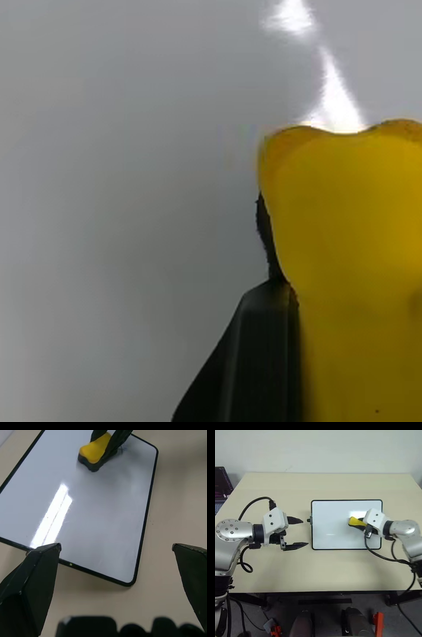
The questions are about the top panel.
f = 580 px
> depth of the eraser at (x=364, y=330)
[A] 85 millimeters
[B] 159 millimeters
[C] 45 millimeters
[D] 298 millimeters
A
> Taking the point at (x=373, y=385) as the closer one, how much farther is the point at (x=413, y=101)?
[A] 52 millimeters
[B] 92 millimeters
A
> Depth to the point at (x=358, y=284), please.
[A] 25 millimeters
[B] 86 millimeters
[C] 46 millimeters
B
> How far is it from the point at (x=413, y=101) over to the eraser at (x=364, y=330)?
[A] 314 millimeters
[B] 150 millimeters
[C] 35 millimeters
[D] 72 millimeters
D
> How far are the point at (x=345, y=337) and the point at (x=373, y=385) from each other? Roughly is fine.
8 millimeters
